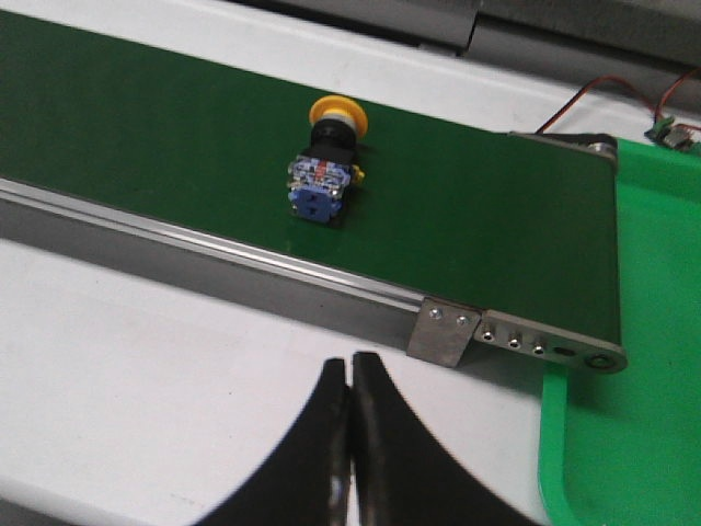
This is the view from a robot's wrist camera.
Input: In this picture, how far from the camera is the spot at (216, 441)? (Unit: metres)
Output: Roughly 0.310 m.
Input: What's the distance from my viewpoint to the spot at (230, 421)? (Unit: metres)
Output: The spot at (230, 421) sits about 0.317 m away.
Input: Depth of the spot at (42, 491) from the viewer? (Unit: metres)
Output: Somewhere near 0.287 m.
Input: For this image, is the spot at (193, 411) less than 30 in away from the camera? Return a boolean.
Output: True
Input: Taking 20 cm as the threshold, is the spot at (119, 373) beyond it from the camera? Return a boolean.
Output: True
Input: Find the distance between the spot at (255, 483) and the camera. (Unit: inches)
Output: About 2.7 in from the camera.
